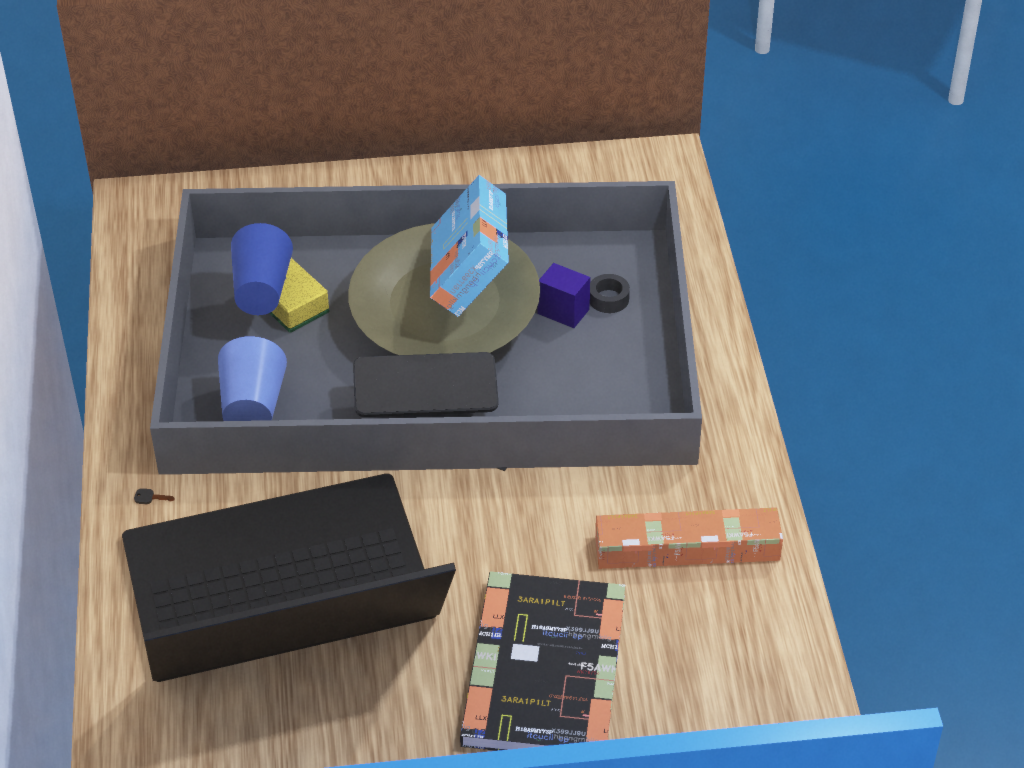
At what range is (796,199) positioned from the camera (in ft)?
12.178

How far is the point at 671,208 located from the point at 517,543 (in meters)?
0.504

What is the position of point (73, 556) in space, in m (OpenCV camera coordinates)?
(-0.587, 0.231, 2.824)

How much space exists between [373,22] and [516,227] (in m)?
0.311

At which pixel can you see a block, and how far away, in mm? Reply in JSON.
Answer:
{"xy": [564, 295], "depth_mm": 2468}

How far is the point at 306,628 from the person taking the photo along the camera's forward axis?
209.0 centimetres

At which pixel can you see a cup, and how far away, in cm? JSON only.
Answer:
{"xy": [250, 378], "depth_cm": 234.4}

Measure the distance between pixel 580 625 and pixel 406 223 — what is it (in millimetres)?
656

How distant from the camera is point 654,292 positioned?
2540 mm

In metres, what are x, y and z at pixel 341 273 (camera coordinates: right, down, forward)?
(-0.208, -0.135, 2.567)

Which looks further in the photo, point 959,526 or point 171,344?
point 959,526

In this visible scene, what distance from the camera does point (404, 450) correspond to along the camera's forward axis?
2322 mm

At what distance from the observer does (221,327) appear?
250.2 centimetres

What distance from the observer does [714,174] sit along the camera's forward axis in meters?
3.761

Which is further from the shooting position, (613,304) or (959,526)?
(959,526)

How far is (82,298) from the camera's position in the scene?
11.624ft

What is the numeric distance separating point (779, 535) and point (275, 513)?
1.779ft

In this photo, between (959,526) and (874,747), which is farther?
(959,526)

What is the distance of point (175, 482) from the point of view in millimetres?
2333
